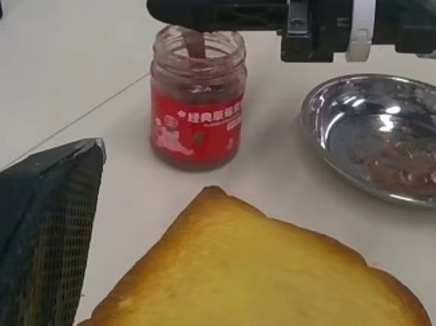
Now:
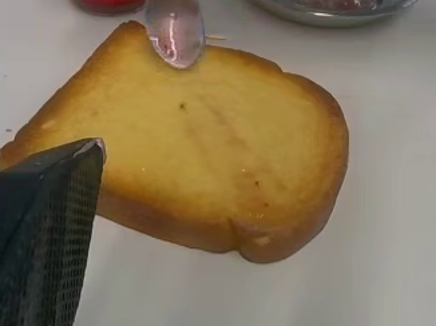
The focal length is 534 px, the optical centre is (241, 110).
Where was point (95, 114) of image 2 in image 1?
[173, 295]
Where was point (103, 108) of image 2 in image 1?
[182, 290]
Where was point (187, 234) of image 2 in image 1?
out of view
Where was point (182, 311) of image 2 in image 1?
out of view
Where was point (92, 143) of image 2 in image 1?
on the gripper
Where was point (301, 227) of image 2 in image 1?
out of view
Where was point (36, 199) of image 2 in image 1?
on the gripper
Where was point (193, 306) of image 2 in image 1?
out of view
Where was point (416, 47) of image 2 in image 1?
out of view
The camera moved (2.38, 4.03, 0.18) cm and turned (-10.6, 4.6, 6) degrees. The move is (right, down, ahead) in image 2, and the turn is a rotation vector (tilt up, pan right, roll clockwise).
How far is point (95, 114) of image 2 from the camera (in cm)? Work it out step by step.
Same point in image 1: (173, 295)
Lens distortion: small
Without the rotation = (173, 295) rotated by (10.6, -4.6, -6) degrees = (147, 199)
Parallax in y = 199 - 114 = 85 px
Pixels from centre = 199 - 110 = 89 px
Depth = (focal length * move down - pixels from centre * move ahead) / parallax = (534 * 4.03 - 89 * 0.18) / 85 = (2152.02 - 16.02) / 85 = 2136 / 85 = 25.1 cm
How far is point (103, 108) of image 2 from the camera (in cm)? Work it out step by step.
Same point in image 1: (182, 290)
Lens distortion: small
Without the rotation = (182, 290) rotated by (10.6, -4.6, -6) degrees = (155, 194)
Parallax in y = 194 - 108 = 86 px
Pixels from centre = 194 - 110 = 84 px
Depth = (focal length * move down - pixels from centre * move ahead) / parallax = (534 * 4.03 - 84 * 0.18) / 86 = (2152.02 - 15.12) / 86 = 2136.9 / 86 = 24.8 cm
